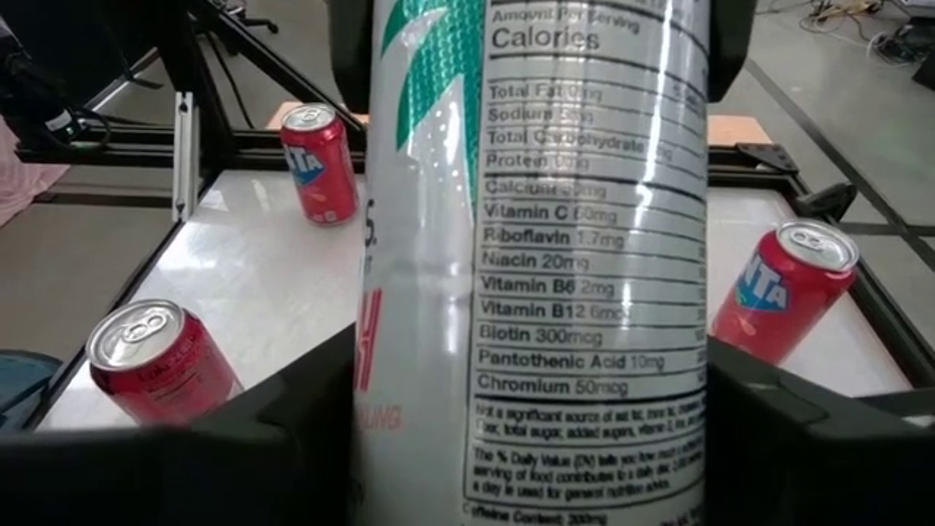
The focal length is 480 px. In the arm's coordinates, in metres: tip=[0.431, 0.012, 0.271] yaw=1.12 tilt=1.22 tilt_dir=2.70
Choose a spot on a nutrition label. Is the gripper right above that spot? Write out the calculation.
Nutrition label: at (586, 292)
Spot straight below the gripper: (508, 343)
Gap right in the image ≈ 0.007 m
Gap up in the image ≈ -0.023 m (measured parallel to the ground, though from here the point appears above the landing spot)
Image right, in the arm's axes = (cos(yaw), sin(yaw)) = (cos(1.12), sin(1.12)) = (0.436, 0.900)
Image up, in the arm's axes = (-sin(yaw), cos(yaw)) = (-0.900, 0.436)
Move = gap right × image right + gap up × image up = 0.007 × (0.436, 0.900) + (-0.023) × (-0.900, 0.436) = (0.024, -0.004) m
Target = tip + move = (0.431, 0.012) + (0.024, -0.004) = (0.455, 0.008) m
Distance to move = √(0.024² + (-0.004)²) = 0.024 m
Lined up (within 0.02 m)? 0.024 ≥ 0.02, so no
